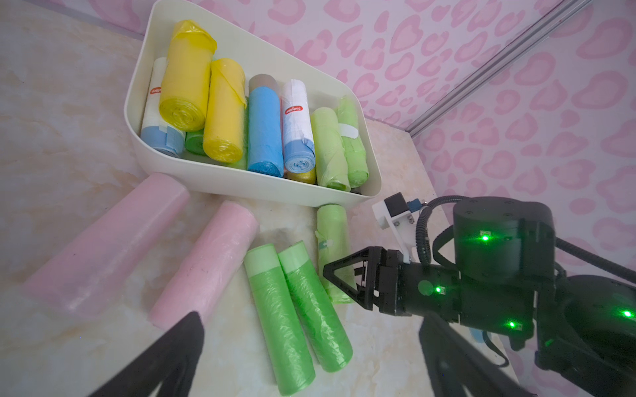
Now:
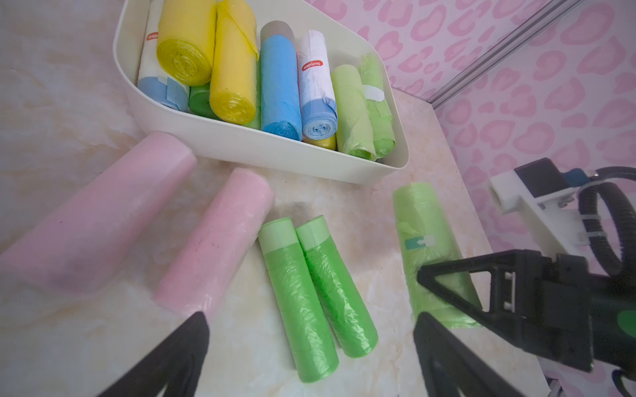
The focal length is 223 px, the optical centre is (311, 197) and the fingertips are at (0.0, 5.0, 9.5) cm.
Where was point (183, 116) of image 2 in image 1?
[179, 161]
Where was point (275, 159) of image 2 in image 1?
[259, 193]
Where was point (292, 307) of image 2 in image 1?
[273, 325]
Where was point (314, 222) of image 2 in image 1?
[294, 247]
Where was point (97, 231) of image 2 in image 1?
[103, 261]
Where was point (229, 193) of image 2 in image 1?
[217, 224]
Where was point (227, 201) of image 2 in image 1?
[215, 231]
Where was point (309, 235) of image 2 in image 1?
[290, 259]
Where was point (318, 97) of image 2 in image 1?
[297, 138]
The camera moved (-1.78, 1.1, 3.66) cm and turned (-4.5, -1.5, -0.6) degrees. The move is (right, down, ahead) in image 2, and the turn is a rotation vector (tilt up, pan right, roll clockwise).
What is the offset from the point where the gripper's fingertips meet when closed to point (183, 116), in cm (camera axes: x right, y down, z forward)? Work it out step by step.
Same point in image 1: (179, 161)
Lens distortion: small, but non-square pixels can throw off triangulation
Estimated depth ≈ 18.0 cm
Right of the camera ≈ -10.4 cm
Down from the camera ≈ -6.2 cm
From the fingertips = (right, down, depth) − fingertips = (-10.4, -6.2, 18.0) − (0.0, 5.0, 9.5) = (-10.4, -11.2, 8.5) cm
Between the fingers? no
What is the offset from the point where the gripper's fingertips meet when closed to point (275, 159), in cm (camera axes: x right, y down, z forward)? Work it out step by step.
Same point in image 1: (259, 193)
Lens distortion: small, but non-square pixels can throw off triangulation
Estimated depth ≈ 26.2 cm
Right of the camera ≈ -4.2 cm
Down from the camera ≈ -4.2 cm
From the fingertips = (right, down, depth) − fingertips = (-4.2, -4.2, 26.2) − (0.0, 5.0, 9.5) = (-4.2, -9.2, 16.7) cm
Between the fingers? no
